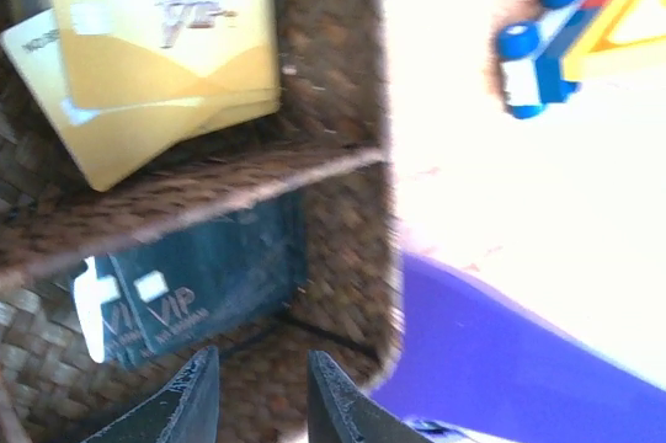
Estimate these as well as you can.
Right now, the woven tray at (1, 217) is 0.106 metres from the gripper tips.
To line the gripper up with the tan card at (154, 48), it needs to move 0.037 metres left.
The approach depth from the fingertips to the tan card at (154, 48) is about 0.098 metres.
